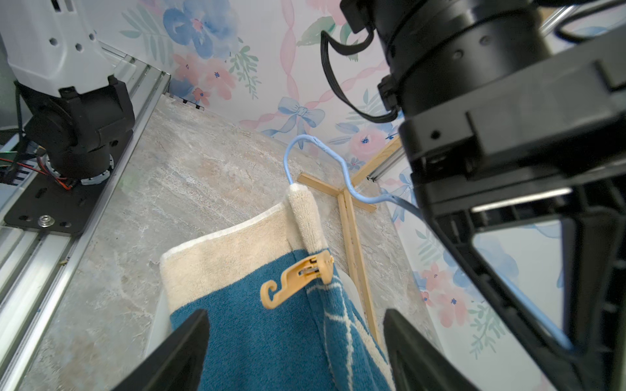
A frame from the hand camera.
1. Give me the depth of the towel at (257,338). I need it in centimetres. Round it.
18
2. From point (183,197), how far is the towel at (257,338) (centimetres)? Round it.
28
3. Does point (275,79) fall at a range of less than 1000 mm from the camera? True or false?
True.
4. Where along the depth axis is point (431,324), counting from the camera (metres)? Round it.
0.55
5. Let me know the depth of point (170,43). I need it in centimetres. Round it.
48
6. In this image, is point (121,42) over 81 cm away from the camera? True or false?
False.
